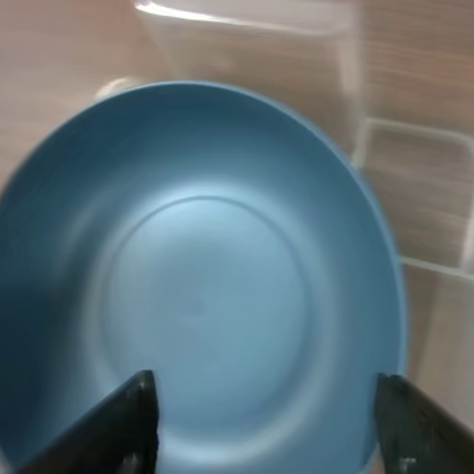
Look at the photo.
Distance from the end of the fingers to the light blue bowl at (186, 257), please. Give it in cm.

About 14.4cm from the light blue bowl at (186, 257).

